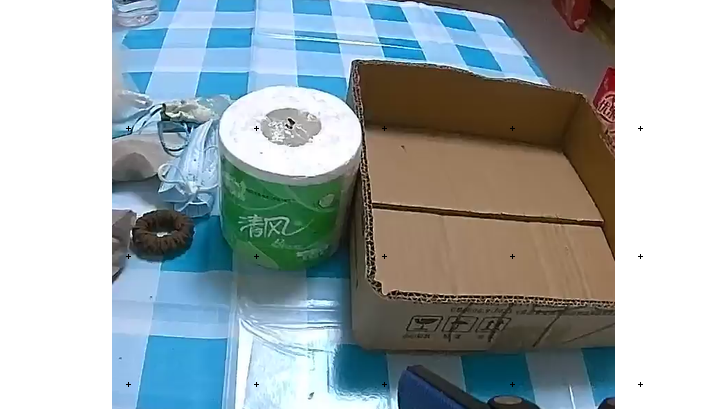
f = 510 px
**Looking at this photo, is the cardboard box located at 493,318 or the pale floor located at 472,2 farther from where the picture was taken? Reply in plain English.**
Between the cardboard box located at 493,318 and the pale floor located at 472,2, the object deeper in the scene is the pale floor.

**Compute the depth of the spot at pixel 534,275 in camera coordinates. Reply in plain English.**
In camera coordinates, the spot at pixel 534,275 has a depth of 0.411 m.

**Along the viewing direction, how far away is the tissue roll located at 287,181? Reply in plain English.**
The camera sees the tissue roll located at 287,181 at a depth of 0.319 m.

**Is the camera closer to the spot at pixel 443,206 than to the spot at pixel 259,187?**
No

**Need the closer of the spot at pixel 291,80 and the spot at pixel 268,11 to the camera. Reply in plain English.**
Of the spot at pixel 291,80 and the spot at pixel 268,11, the lower depth value goes to the spot at pixel 291,80.

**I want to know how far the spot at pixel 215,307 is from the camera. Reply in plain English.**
In this image, the depth of the spot at pixel 215,307 is roughly 0.351 m.

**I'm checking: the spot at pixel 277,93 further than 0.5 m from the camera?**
No

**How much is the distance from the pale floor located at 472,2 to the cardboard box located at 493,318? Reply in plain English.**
The pale floor located at 472,2 and the cardboard box located at 493,318 sit about 2.951 m from each other.

